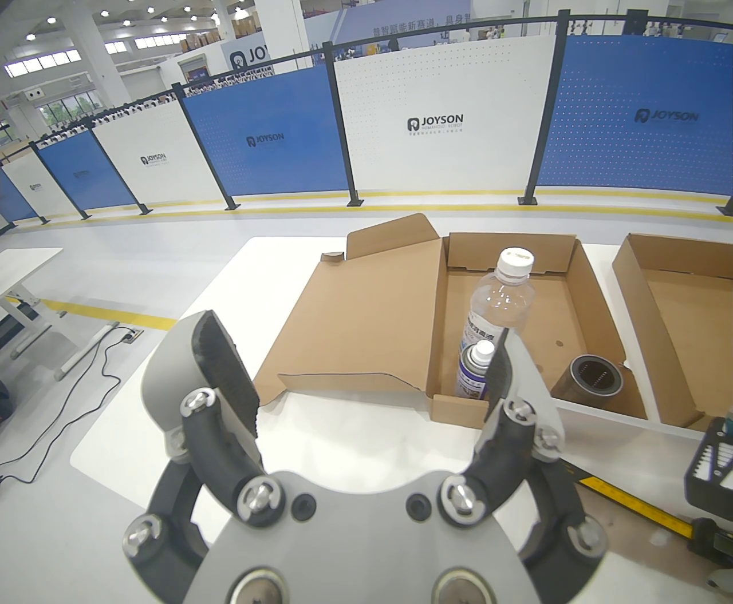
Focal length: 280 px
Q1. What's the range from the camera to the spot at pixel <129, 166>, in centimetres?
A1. Roughly 302.1 centimetres

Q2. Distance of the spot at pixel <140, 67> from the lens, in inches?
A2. Roughly 100.6 inches

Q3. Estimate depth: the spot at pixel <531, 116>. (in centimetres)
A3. Roughly 178.1 centimetres

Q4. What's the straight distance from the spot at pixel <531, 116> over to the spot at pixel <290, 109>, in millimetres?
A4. Roughly 1805 millimetres

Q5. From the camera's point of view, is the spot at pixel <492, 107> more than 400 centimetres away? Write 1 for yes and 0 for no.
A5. 0

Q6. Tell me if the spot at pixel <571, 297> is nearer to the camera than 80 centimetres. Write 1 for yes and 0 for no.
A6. 1

